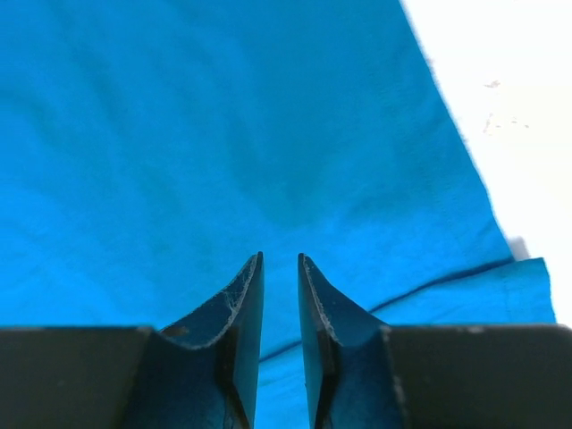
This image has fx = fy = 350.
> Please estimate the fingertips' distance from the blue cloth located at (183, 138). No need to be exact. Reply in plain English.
The gap from the gripper tips to the blue cloth located at (183, 138) is around 7 cm.
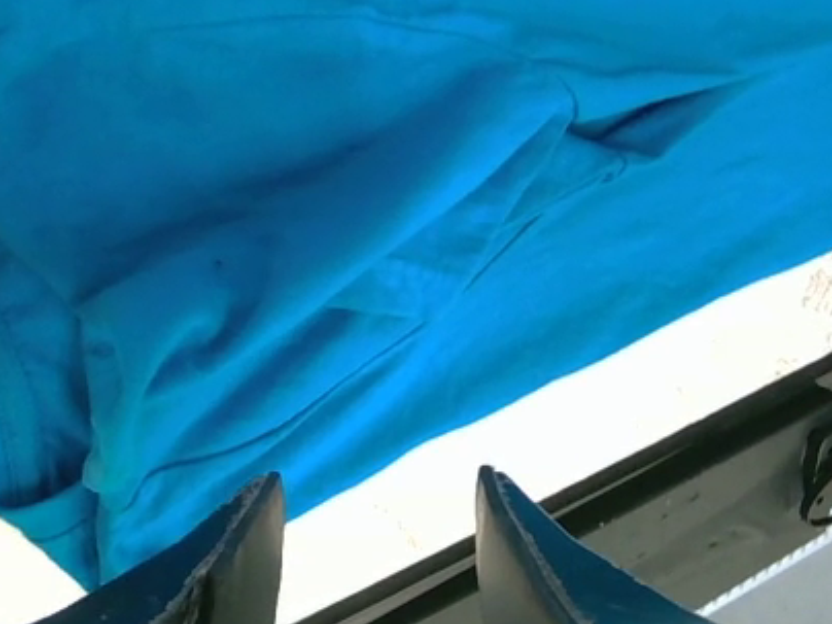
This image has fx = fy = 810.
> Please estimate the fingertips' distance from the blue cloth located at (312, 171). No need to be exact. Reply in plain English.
The gap from the gripper tips to the blue cloth located at (312, 171) is around 12 cm.
